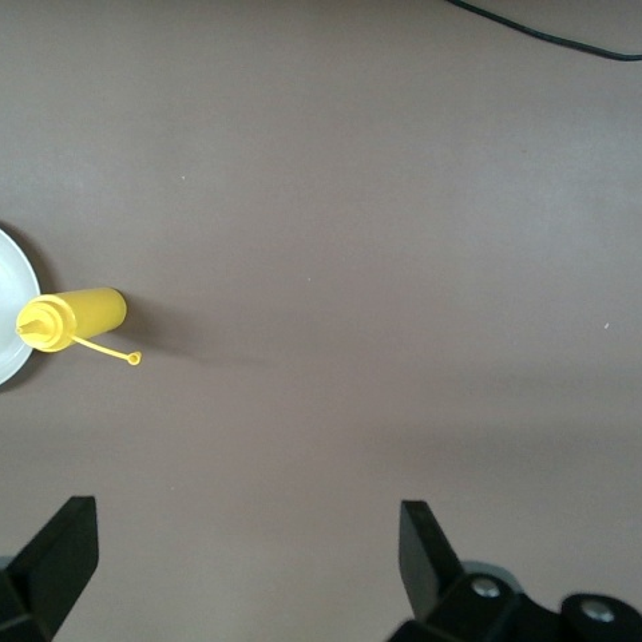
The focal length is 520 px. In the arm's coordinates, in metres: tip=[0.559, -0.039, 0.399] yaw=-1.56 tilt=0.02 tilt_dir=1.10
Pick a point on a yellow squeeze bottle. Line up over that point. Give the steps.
Yellow squeeze bottle: at (56, 321)
Spot straight below the gripper: (281, 339)
Gap right in the picture ≈ -0.177 m
Gap up in the picture ≈ 0.036 m
Picture right, in the arm's axes = (cos(yaw), sin(yaw)) = (cos(-1.56), sin(-1.56)) = (0.011, -1.000)
Picture up, in the arm's axes = (-sin(yaw), cos(yaw)) = (1.000, 0.011)
Move = gap right × picture right + gap up × picture up = -0.177 × (0.011, -1.000) + 0.036 × (1.000, 0.011) = (0.034, 0.177) m
Goal = tip + move = (0.559, -0.039) + (0.034, 0.177) = (0.593, 0.138) m
Distance to move = √(0.034² + 0.177²) = 0.180 m
Lined up to begin with (within 0.02 m)? 0.180 ≥ 0.02, so no
